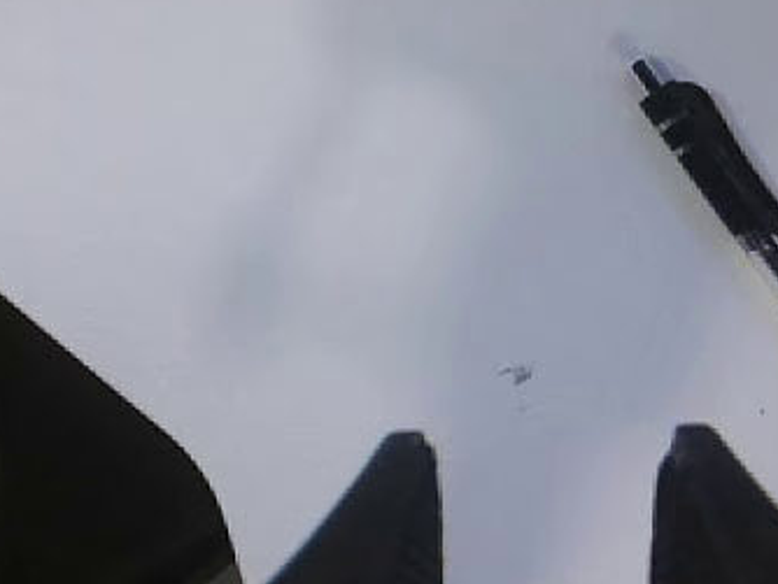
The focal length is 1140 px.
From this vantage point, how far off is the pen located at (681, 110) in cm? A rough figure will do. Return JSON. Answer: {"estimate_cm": 29}
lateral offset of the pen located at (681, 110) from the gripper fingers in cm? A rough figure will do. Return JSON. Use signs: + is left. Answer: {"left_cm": -4}
